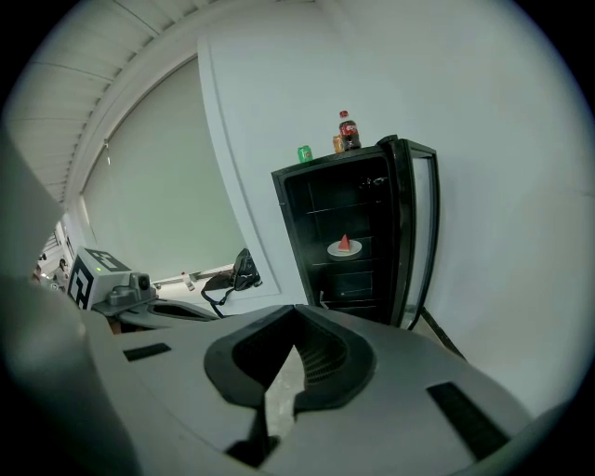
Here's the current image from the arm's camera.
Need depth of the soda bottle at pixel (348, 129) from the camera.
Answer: I'd say 38cm.
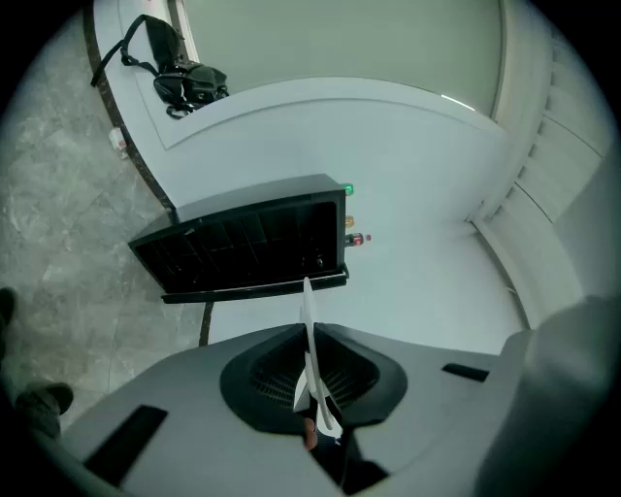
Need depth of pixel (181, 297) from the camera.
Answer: I'd say 62cm.
